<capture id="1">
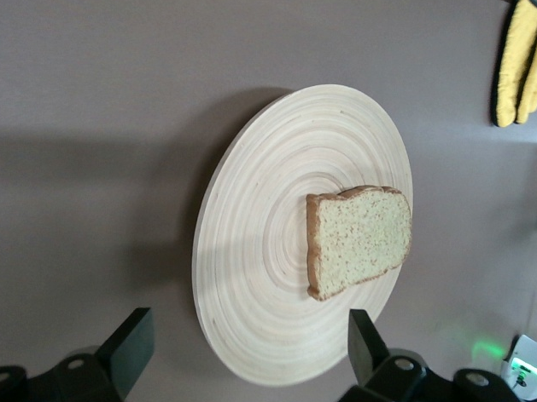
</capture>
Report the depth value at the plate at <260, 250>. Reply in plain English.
The plate at <260, 250> has a depth from the camera of 31.8 centimeters.

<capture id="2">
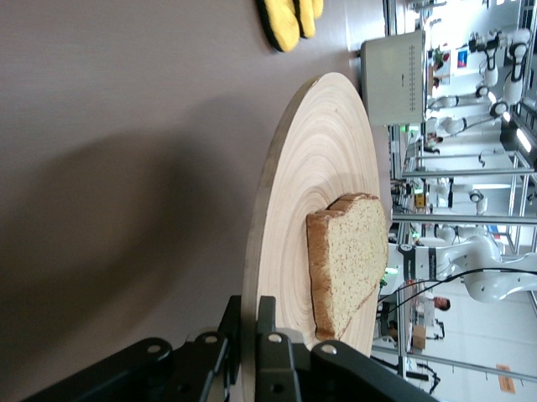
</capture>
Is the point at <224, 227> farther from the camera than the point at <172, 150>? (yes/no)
Yes

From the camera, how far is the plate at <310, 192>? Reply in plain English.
The image puts the plate at <310, 192> at a depth of 25.7 centimeters.

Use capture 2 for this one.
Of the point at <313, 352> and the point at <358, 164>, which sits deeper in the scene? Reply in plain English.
Depth comparison of the point at <313, 352> and the point at <358, 164>: the farther is the point at <358, 164>.

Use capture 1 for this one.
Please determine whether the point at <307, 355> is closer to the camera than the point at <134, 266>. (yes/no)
No

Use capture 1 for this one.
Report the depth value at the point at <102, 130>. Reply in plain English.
Measured from the camera, the point at <102, 130> is 22.7 centimeters away.

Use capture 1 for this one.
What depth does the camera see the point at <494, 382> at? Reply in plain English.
The estimated depth of the point at <494, 382> from the camera is 9.2 centimeters.

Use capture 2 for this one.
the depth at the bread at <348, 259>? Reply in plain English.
Along the camera's viewing axis, the bread at <348, 259> is 29.0 centimeters out.

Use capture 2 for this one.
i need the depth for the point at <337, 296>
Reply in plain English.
The estimated depth of the point at <337, 296> from the camera is 27.4 centimeters.

